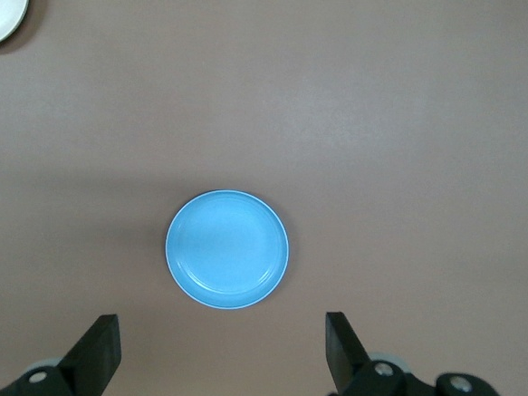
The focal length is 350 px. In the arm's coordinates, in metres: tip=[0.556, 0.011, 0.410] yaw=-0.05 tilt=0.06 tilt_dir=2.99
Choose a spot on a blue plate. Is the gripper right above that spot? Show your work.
Blue plate: at (227, 245)
Spot straight below the gripper: (253, 200)
Offset right in the image ≈ -0.043 m
Offset up in the image ≈ -0.076 m
Image right, in the arm's axes = (cos(yaw), sin(yaw)) = (cos(-0.05), sin(-0.05)) = (0.999, -0.050)
Image up, in the arm's axes = (-sin(yaw), cos(yaw)) = (0.050, 0.999)
Move = offset right × image right + offset up × image up = -0.043 × (0.999, -0.050) + (-0.076) × (0.050, 0.999) = (-0.047, -0.074) m
Goal = tip + move = (0.556, 0.011) + (-0.047, -0.074) = (0.509, -0.063) m
Distance to move = √((-0.047)² + (-0.074)²) = 0.088 m
Lined up (within 0.02 m)? 0.088 ≥ 0.02, so no
